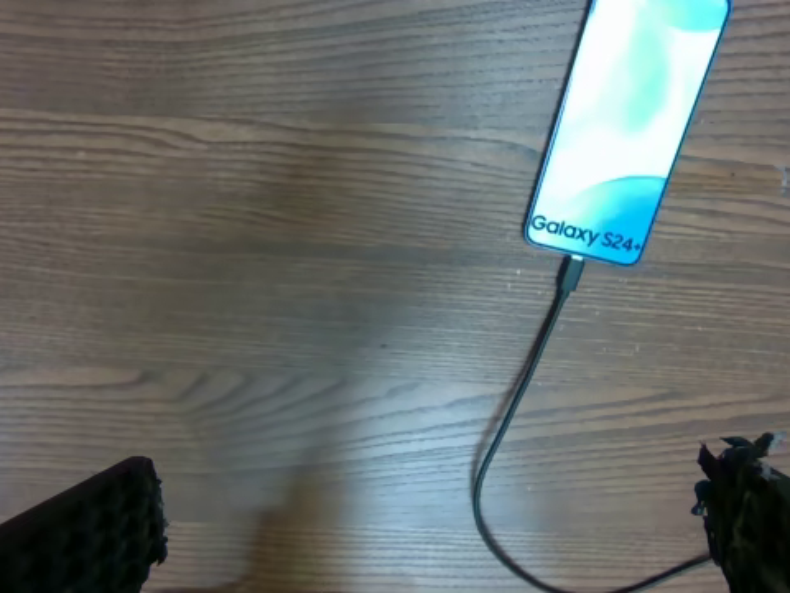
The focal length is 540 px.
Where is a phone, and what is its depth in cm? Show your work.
Position in the image: (650, 40)
Endpoints: (561, 99), (681, 139)
Size in pixels = √((681 − 561)² + (139 − 99)²) = 126 px
Actual size ≈ 7.5 cm
Distance from the camera = focal length × actual size ÷ size in pixels = 540 × 7.5 ÷ 126 = 32.1 cm
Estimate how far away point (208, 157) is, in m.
0.32
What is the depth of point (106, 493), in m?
0.08
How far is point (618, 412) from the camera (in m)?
0.37
